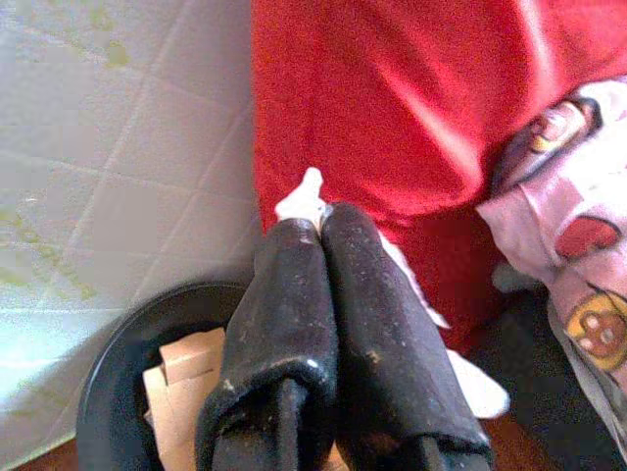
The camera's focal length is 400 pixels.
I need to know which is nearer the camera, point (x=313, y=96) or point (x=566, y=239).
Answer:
That would be point (x=313, y=96).
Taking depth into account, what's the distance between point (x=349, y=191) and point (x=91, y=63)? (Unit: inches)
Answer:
Around 9.3 inches.
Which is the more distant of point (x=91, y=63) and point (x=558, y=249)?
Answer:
It would be point (x=558, y=249).
